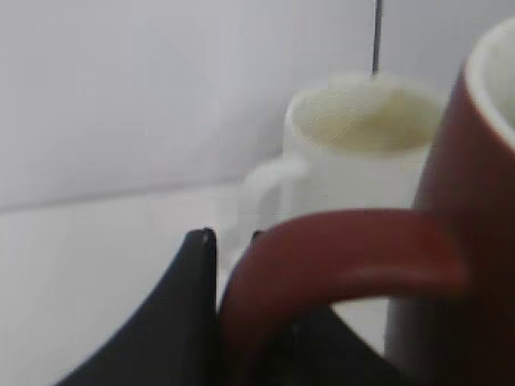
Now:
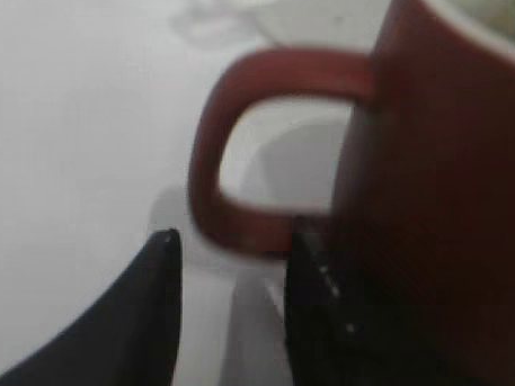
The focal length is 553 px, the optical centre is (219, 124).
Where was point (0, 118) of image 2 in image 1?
hidden
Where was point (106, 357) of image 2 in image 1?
on the gripper
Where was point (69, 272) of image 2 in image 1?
out of view
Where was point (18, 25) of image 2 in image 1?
[84, 264]
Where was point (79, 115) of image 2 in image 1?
hidden
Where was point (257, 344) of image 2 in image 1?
out of view
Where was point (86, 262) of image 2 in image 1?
out of view
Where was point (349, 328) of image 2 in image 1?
on the gripper
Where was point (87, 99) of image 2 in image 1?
hidden
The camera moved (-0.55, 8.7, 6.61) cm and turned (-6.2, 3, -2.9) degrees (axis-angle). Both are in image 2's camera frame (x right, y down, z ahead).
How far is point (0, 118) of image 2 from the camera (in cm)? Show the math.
Match in image 1: hidden, so can't triangulate
Estimated depth ≈ 19.9 cm
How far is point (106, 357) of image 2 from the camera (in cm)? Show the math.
Match in image 1: it moves with the camera, so can't triangulate
Estimated depth ≈ 7.2 cm
